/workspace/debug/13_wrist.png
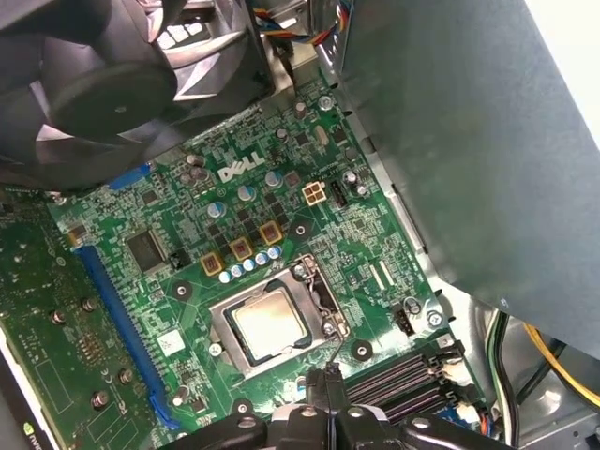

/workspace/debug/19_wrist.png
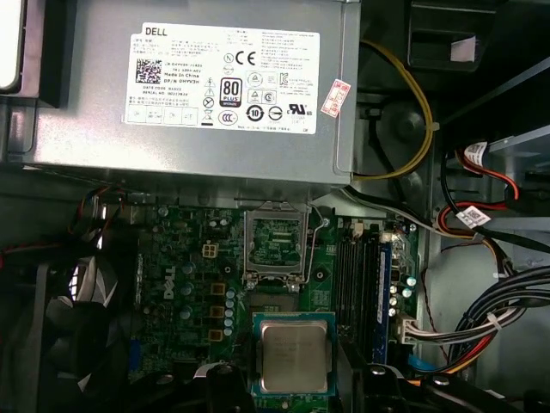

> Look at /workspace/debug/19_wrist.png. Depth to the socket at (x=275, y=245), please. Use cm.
Roughly 27.8cm.
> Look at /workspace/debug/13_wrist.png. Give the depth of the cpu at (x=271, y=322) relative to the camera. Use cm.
Its depth is about 20.3cm.
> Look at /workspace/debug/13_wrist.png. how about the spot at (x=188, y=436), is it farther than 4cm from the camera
yes
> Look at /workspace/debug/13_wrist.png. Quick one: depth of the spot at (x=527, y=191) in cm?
Approximately 8.8cm.
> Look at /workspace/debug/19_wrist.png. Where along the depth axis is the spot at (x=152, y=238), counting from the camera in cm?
27.6cm or so.
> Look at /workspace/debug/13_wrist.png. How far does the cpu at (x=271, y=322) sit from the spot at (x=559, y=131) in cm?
16.4cm
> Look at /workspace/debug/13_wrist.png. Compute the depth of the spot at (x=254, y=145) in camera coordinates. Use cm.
The spot at (x=254, y=145) sits about 20.7cm away.
